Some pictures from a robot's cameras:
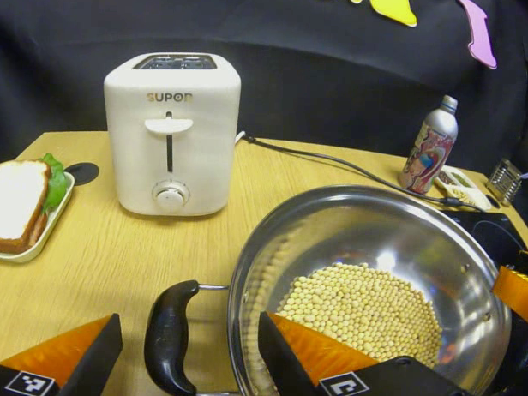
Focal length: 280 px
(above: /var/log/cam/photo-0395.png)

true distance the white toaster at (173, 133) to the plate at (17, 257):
180 millimeters
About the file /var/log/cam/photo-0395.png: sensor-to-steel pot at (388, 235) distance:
255 millimeters
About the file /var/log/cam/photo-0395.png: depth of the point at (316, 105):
544 millimeters
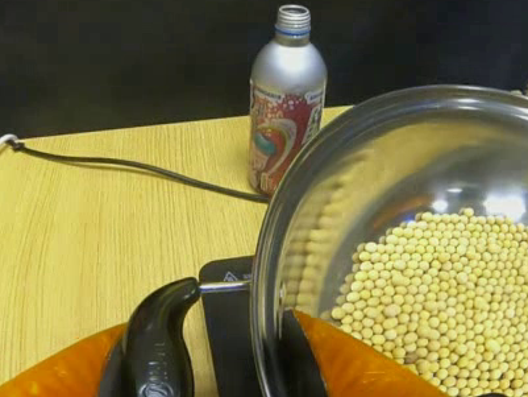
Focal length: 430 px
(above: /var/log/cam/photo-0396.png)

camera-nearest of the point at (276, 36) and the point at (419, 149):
The point at (419, 149)
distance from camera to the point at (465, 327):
188 millimeters
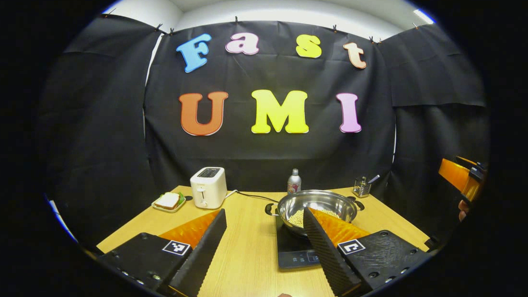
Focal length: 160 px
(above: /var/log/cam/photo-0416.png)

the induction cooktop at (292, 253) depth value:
301 millimeters
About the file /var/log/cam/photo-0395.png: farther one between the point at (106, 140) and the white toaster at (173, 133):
The point at (106, 140)
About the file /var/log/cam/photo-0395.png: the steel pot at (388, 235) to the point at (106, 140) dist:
403 millimeters
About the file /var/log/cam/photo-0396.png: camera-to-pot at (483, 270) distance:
211 millimeters
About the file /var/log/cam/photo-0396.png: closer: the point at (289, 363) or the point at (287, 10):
The point at (289, 363)
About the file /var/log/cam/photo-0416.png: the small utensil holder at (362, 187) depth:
620 millimeters
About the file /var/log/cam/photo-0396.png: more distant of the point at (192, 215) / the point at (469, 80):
The point at (469, 80)
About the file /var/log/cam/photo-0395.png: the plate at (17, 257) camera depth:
154 millimeters
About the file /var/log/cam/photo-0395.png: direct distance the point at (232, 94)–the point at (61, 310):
237 millimeters
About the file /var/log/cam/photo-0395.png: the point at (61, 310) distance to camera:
149 millimeters
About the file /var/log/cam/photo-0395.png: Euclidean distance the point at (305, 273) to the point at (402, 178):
308 millimeters
